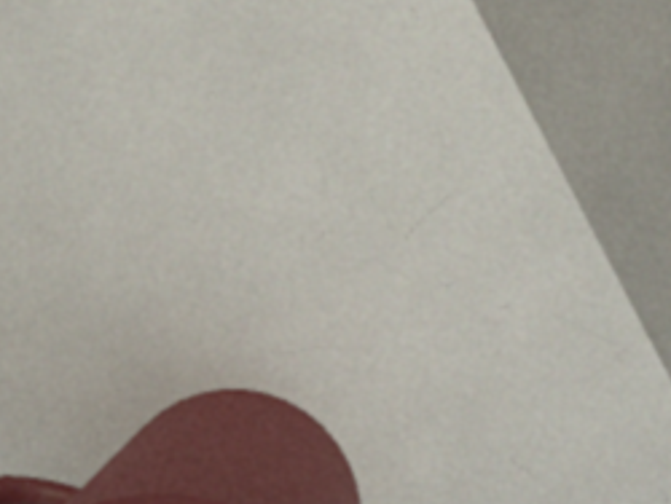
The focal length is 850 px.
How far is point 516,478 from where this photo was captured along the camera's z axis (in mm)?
253

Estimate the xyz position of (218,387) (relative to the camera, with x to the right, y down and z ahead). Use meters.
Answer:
(-0.035, 0.040, 0.253)

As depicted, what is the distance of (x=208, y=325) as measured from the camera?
252 mm

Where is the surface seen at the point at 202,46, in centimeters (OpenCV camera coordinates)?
(-4.0, -6.2, 25.1)

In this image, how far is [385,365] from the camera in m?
0.253

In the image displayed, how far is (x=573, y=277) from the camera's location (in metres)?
0.252

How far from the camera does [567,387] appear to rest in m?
0.253

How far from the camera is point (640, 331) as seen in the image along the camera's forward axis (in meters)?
0.252

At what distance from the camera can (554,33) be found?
251 millimetres

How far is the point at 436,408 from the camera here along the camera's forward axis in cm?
25.3

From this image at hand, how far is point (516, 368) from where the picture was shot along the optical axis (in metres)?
0.253
